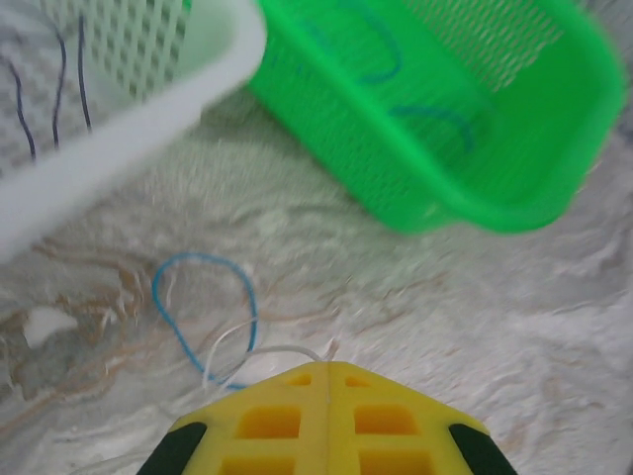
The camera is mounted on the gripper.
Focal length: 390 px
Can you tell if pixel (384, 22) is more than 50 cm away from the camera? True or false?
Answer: False
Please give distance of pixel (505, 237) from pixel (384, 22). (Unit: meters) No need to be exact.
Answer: Around 0.23 m
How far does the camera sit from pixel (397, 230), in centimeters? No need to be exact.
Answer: Around 28 cm
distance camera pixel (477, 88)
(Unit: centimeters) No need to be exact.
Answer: Around 37 cm
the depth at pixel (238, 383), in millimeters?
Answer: Around 209 mm
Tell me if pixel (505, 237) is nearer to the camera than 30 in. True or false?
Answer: True
